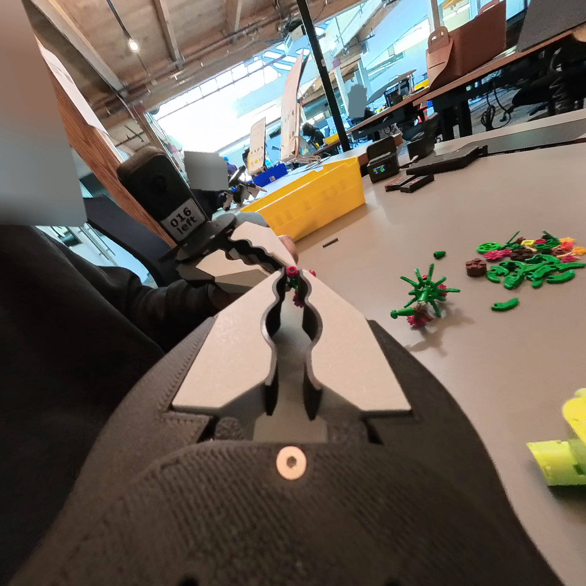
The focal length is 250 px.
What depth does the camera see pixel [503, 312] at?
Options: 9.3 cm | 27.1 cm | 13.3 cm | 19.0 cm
19.0 cm
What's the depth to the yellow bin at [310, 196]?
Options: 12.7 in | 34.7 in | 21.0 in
21.0 in
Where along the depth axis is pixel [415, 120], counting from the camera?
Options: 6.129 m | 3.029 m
3.029 m
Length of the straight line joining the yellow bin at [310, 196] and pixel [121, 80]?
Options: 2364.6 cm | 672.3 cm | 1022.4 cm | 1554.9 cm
672.3 cm
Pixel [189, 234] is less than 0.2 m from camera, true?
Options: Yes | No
No
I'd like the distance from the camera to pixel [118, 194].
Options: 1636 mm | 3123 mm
1636 mm
